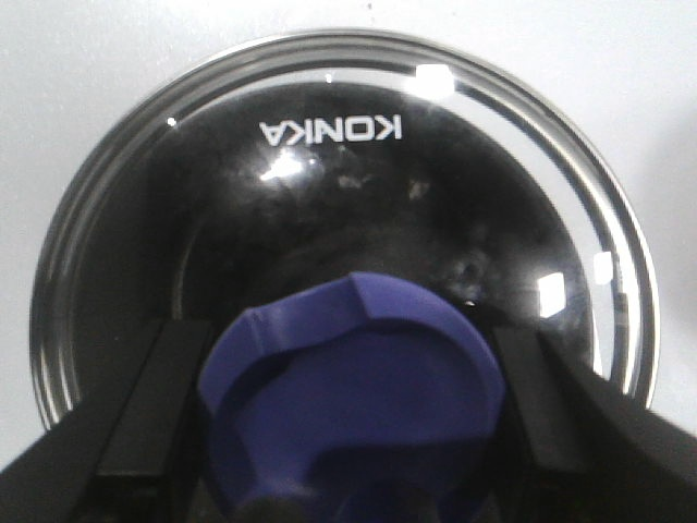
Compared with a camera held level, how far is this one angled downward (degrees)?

84°.

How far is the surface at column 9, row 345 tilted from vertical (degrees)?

90°.

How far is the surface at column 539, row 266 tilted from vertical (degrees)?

78°.

